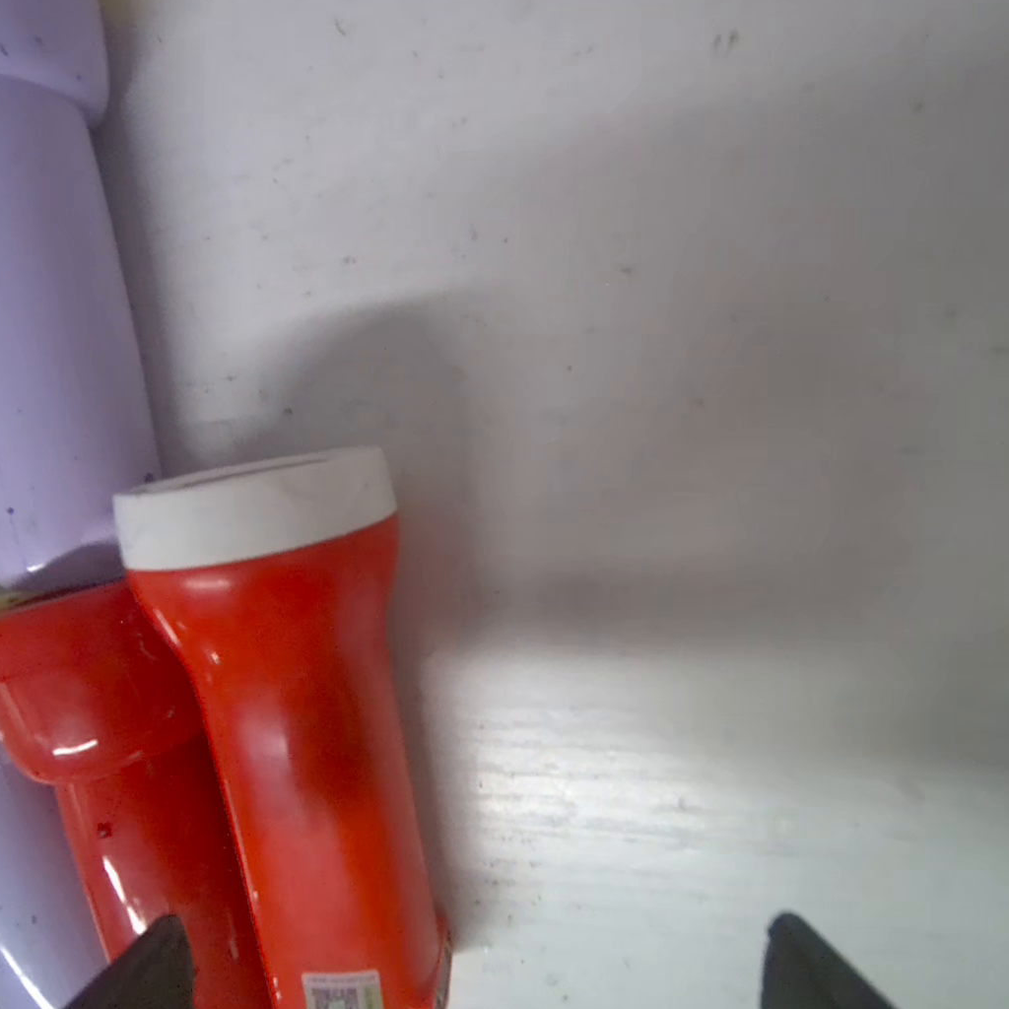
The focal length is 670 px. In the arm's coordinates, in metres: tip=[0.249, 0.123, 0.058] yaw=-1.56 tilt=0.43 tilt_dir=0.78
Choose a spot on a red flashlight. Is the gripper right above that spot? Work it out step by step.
Red flashlight: at (263, 547)
Where the gripper would land: (555, 787)
Offset right in the picture ≈ -0.037 m
Offset up in the picture ≈ 0.052 m
Picture right, in the arm's axes = (cos(yaw), sin(yaw)) = (cos(-1.56), sin(-1.56)) = (0.011, -1.000)
Picture up, in the arm's axes = (-sin(yaw), cos(yaw)) = (1.000, 0.011)
Move = offset right × picture right + offset up × picture up = -0.037 × (0.011, -1.000) + 0.052 × (1.000, 0.011) = (0.052, 0.038) m
Goal = tip + move = (0.249, 0.123) + (0.052, 0.038) = (0.301, 0.161) m
Length of the move = √(0.052² + 0.038²) = 0.064 m
Lined up (within 0.02 m)? 0.064 ≥ 0.02, so no
